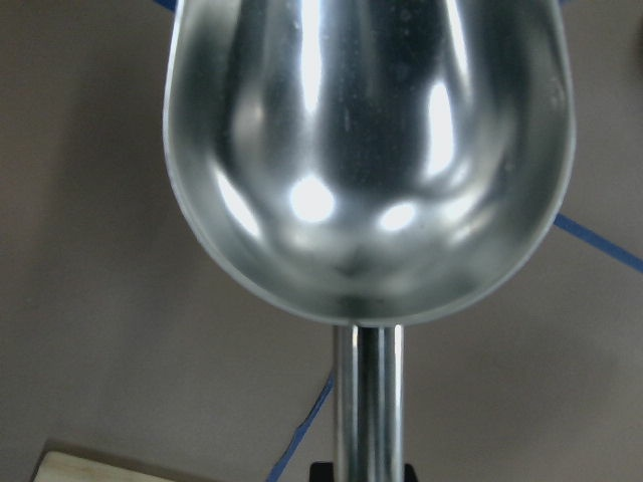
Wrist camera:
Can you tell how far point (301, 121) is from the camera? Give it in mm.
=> 120
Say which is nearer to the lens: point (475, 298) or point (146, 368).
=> point (475, 298)
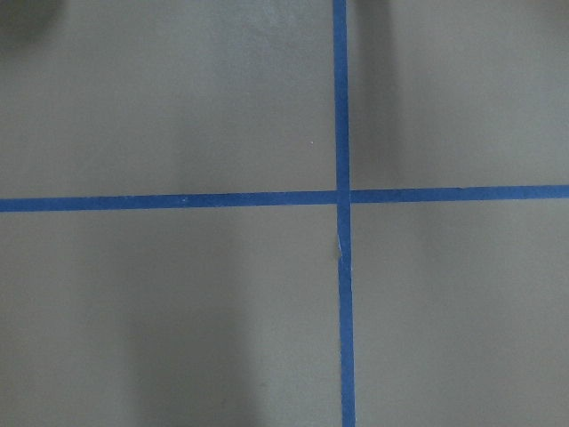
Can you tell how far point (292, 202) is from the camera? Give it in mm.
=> 304
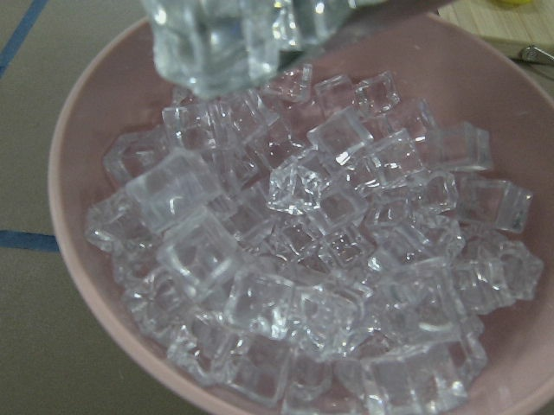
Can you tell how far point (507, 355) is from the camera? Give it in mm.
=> 148
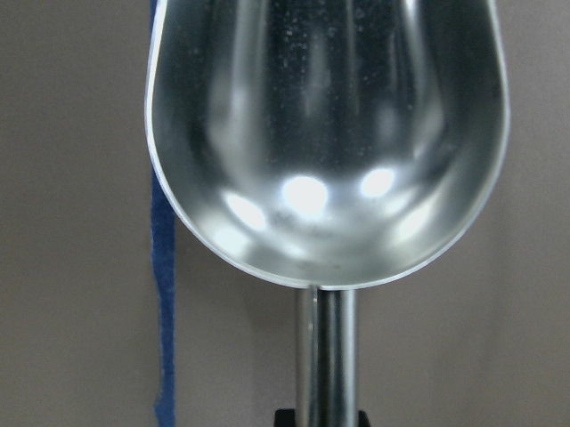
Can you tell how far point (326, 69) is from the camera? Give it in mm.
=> 134
